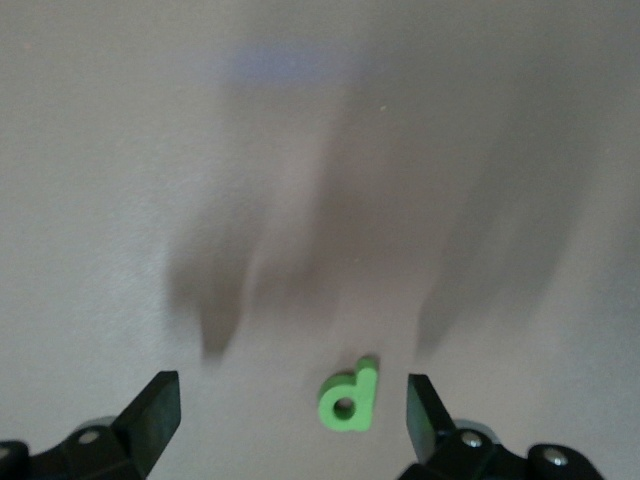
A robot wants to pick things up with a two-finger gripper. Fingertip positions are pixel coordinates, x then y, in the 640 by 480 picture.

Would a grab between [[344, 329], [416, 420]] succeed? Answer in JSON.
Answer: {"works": false, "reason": "slips"}

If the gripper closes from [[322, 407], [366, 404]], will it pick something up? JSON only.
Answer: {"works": false, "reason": "too_narrow"}

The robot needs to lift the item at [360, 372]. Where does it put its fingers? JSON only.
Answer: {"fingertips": [[293, 392], [395, 393]]}

